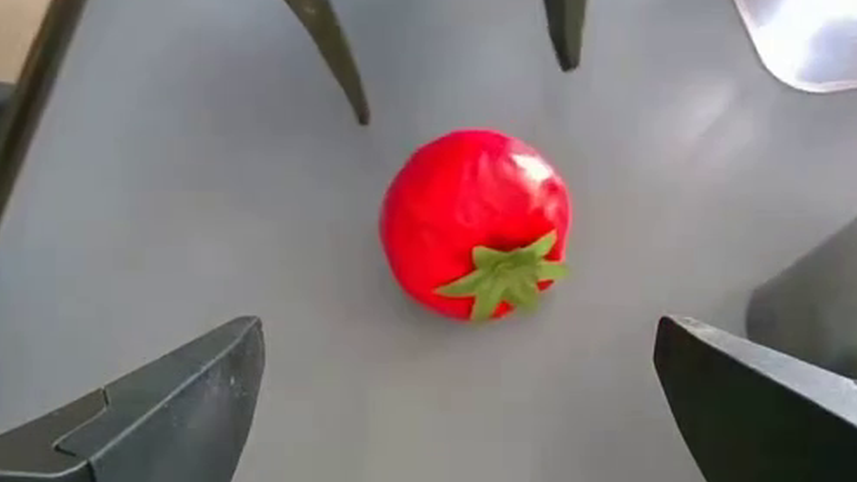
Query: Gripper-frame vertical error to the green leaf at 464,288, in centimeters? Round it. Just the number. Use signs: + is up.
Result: -2
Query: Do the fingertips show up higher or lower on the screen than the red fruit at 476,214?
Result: lower
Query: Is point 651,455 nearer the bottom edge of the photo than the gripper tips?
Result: yes
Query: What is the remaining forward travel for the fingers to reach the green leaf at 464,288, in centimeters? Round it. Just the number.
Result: 8
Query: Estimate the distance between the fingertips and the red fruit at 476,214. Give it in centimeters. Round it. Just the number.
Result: 8
